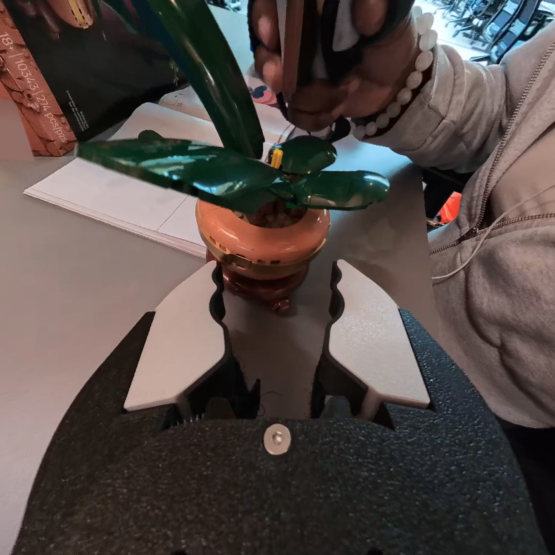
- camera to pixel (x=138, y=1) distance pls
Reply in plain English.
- Pixel (x=138, y=1) is at a depth of 7 cm.
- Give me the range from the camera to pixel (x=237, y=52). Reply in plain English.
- From the lens, pixel (x=237, y=52) is about 48 cm away.
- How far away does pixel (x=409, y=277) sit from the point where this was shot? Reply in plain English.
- From the viewpoint of this photo, pixel (x=409, y=277) is 22 cm away.
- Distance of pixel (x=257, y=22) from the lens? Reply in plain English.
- The camera is separated from pixel (x=257, y=22) by 11 cm.
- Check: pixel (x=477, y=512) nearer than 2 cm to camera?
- no
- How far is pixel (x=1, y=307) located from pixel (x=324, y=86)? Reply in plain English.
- Going straight from pixel (x=1, y=307) to pixel (x=324, y=86) covers 25 cm.
